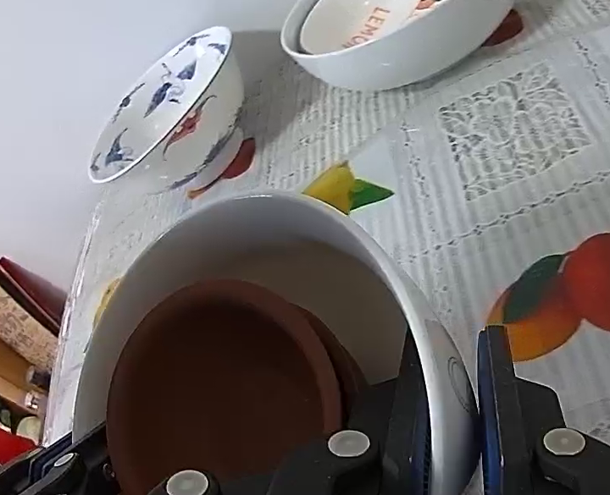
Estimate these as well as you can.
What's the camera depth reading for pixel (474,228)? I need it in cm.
26.3 centimeters.
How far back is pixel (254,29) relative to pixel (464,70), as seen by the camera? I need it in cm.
15.9 centimeters.
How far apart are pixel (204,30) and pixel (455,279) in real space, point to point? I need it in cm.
36.1 centimeters.
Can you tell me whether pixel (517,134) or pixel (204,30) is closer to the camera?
Pixel (517,134).
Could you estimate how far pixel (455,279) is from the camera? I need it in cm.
25.3 centimeters.
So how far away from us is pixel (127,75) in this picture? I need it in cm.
53.7 centimeters.
